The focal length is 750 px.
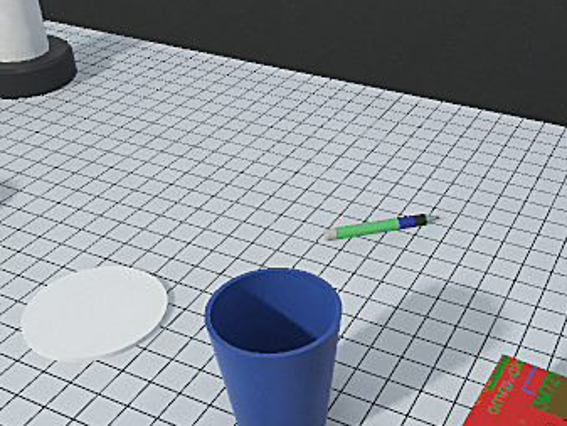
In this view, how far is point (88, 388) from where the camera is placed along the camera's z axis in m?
0.496

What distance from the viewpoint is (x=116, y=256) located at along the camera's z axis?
0.617 m

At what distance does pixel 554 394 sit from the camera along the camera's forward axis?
0.406 metres

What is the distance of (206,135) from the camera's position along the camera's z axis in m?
0.788

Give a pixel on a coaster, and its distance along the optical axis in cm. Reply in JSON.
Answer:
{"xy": [95, 314], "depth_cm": 55.2}

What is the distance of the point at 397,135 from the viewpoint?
0.771 m

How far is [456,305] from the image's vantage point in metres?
0.543

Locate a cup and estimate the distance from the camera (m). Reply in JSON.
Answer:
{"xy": [285, 381], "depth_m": 0.387}
